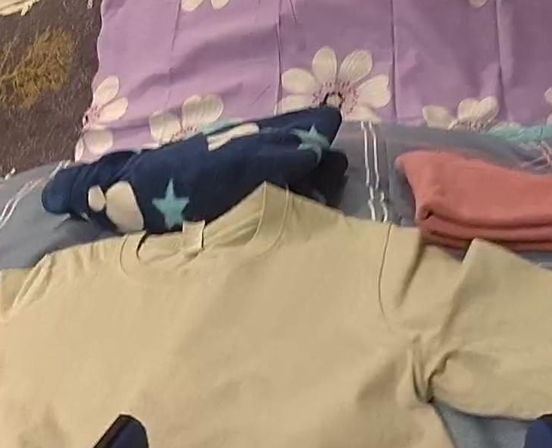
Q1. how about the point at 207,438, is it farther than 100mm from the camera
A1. yes

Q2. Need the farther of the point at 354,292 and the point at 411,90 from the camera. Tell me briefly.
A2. Looks like the point at 411,90.

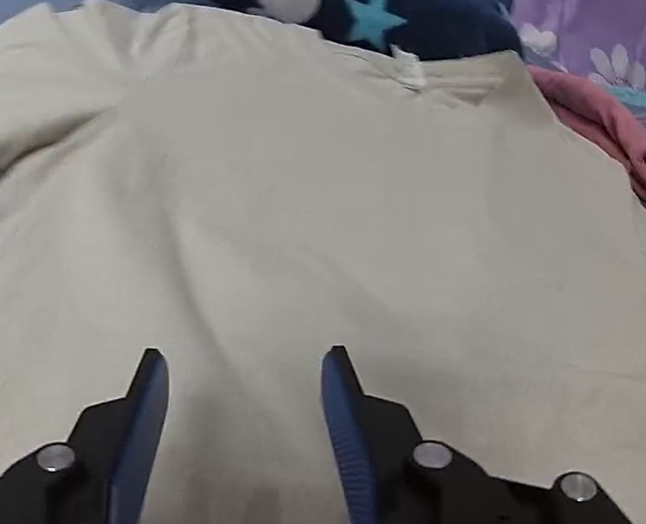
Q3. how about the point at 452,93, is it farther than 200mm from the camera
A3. yes

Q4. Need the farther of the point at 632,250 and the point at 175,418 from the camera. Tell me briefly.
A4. Looks like the point at 632,250.

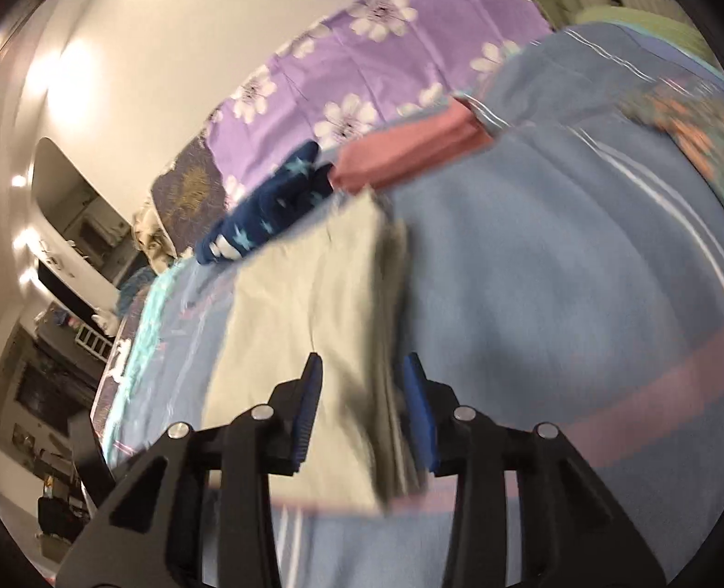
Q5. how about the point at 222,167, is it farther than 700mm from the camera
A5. yes

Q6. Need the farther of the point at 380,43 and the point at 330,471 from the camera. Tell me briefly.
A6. Looks like the point at 380,43.

